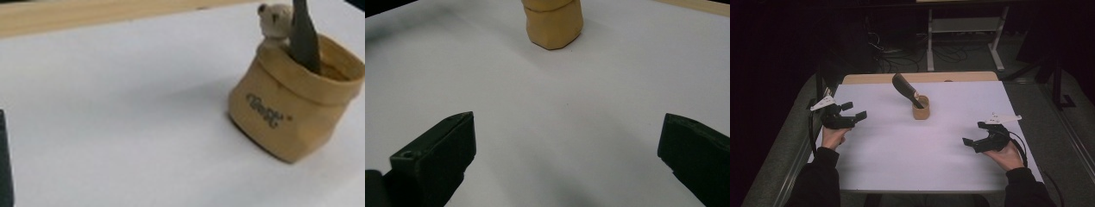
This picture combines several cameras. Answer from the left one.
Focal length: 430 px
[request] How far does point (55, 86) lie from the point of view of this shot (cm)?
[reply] 32.3 cm.
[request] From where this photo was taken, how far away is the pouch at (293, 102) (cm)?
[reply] 29.1 cm.
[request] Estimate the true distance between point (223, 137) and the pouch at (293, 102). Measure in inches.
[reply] 2.5 in.
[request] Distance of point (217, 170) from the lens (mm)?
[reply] 295 mm.
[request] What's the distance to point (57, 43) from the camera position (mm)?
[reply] 369 mm.
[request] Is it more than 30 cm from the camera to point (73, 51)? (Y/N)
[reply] Y.
